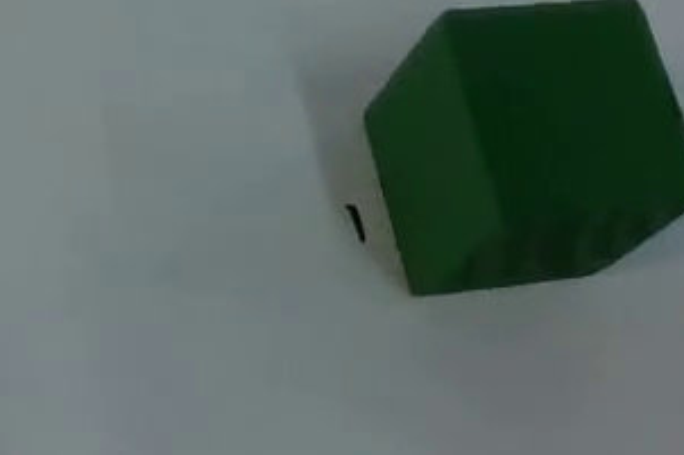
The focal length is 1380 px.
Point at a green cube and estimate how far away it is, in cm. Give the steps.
Location: (535, 143)
Edges: (379, 183), (675, 98)
Size in the image = sqrt((675 - 379)**2 + (183 - 98)**2) = 308 px
Actual size ~ 6.9 cm
Distance from the camera = focal length * actual size / size in the image = 1380 * 6.9 / 308 = 30.9 cm
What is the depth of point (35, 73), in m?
0.337
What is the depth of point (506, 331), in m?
0.331
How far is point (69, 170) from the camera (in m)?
0.328
